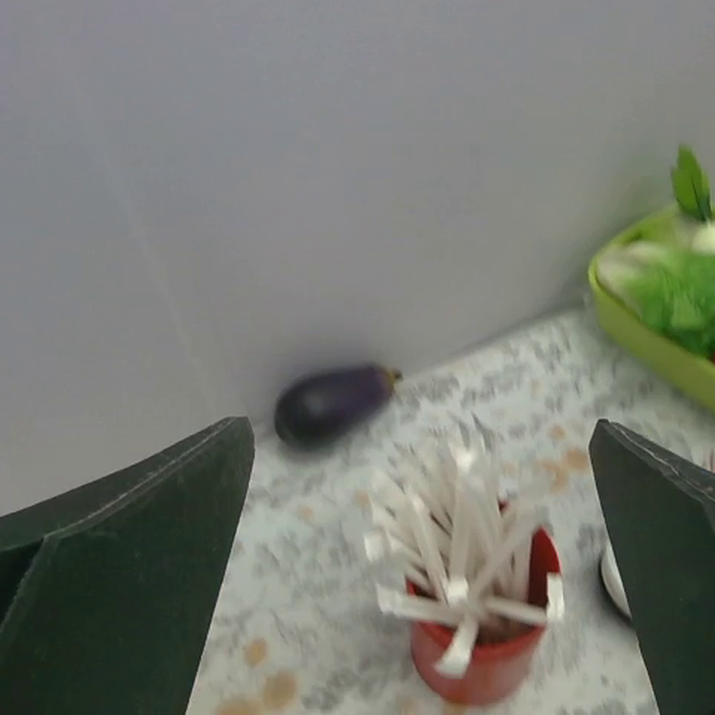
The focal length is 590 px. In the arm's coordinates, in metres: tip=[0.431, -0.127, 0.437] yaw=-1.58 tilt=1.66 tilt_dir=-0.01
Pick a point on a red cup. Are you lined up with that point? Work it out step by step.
Red cup: pixel (496, 671)
Where the gripper would land if lowered vertically: below the image
Offset right in the image ≈ 0.047 m
Offset up in the image ≈ 0.037 m
Image right, in the arm's axes = (cos(yaw), sin(yaw)) = (cos(-1.58), sin(-1.58)) = (-0.009, -1.000)
Image up, in the arm's axes = (-sin(yaw), cos(yaw)) = (1.000, -0.009)
Move = offset right × image right + offset up × image up = 0.047 × (-0.009, -1.000) + 0.037 × (1.000, -0.009) = (0.037, -0.047) m
Target = tip + move = (0.431, -0.127) + (0.037, -0.047) = (0.468, -0.174) m
Distance to move = √(0.037² + (-0.047)²) = 0.060 m
Lined up (within 0.02 m)? 0.060 ≥ 0.02, so no
